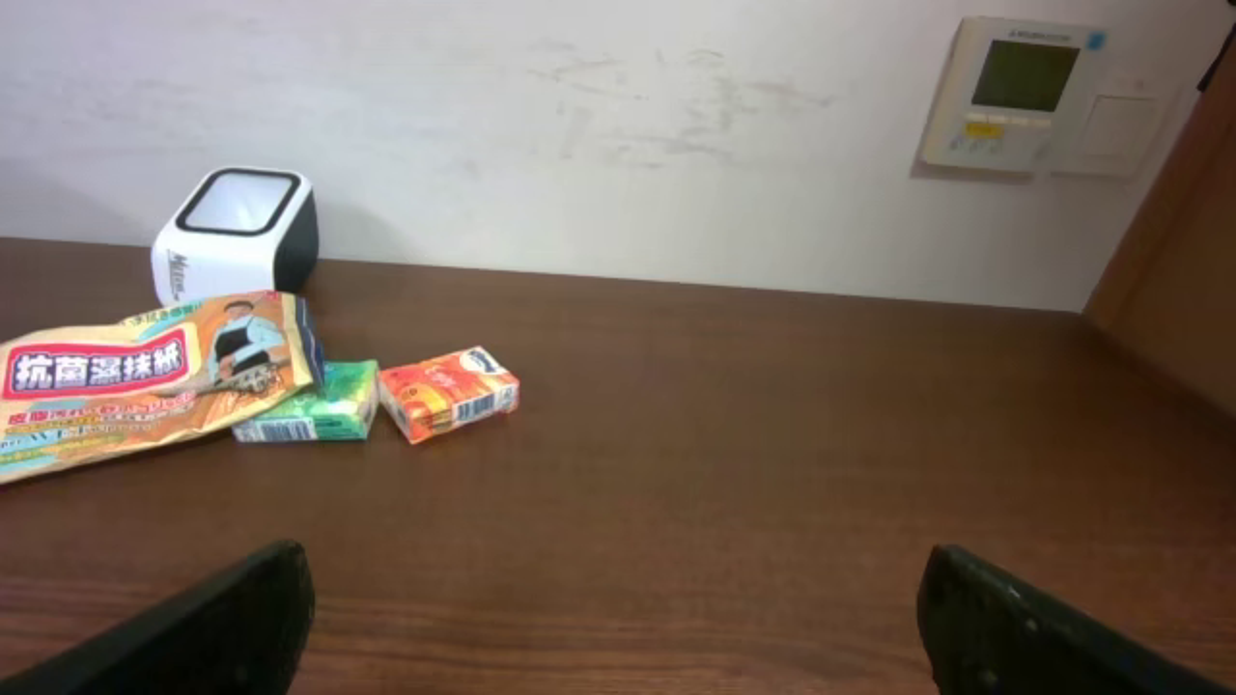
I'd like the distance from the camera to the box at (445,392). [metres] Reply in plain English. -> Looking through the camera, the box at (445,392) is about 0.387 metres away.
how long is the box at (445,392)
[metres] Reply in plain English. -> End to end, the box at (445,392) spans about 0.077 metres.
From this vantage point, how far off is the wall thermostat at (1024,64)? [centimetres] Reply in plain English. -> The wall thermostat at (1024,64) appears at a camera distance of 57.5 centimetres.
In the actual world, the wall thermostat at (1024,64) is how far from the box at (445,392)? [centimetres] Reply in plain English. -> The Euclidean distance from the wall thermostat at (1024,64) to the box at (445,392) measures 59.6 centimetres.
